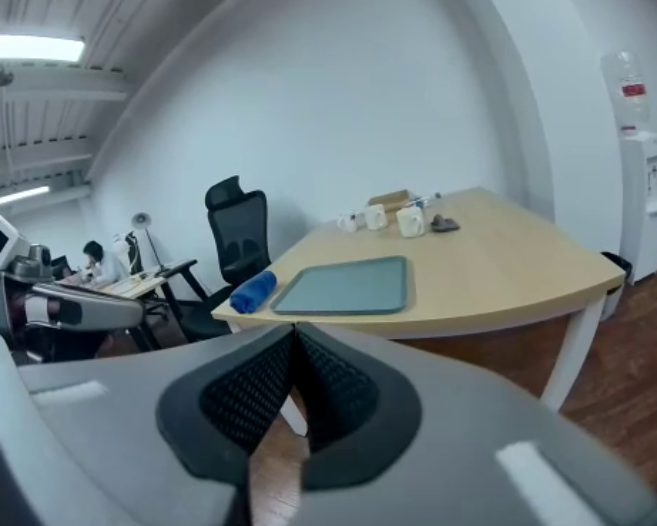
Q1. What is the distance between the camera and the spot at (412,101) (millimeters)?
A1. Maybe 904 mm.

Q2. The tray located at (345,284) — depth (millimeters)?
A2. The camera is 604 mm from the tray located at (345,284).

Q3. Tell me the distance from the viewpoint to the spot at (119,109). I need it in millimeters.
A3. Estimated at 1343 mm.

Q4. What's the range from the camera to the spot at (372,116) (millimeters)?
A4. It's about 996 mm away.

Q5. Find the difference in distance from the camera, the spot at (195,228) versus the spot at (301,292). I need it in millimeters.
A5. Roughly 1057 mm.

Q6. How far from the camera would you say the spot at (282,71) is (millimeters)?
A6. 989 mm.

